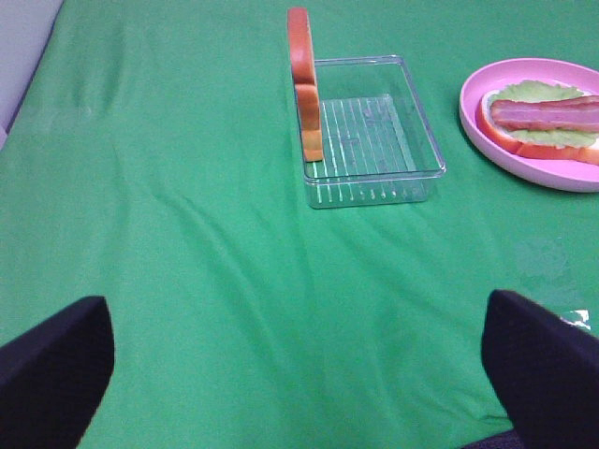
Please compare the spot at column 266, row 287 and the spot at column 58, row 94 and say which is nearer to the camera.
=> The spot at column 266, row 287, I think.
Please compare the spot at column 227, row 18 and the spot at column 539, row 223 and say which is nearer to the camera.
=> The spot at column 539, row 223, I think.
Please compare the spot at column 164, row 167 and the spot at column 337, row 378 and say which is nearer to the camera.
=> The spot at column 337, row 378, I think.
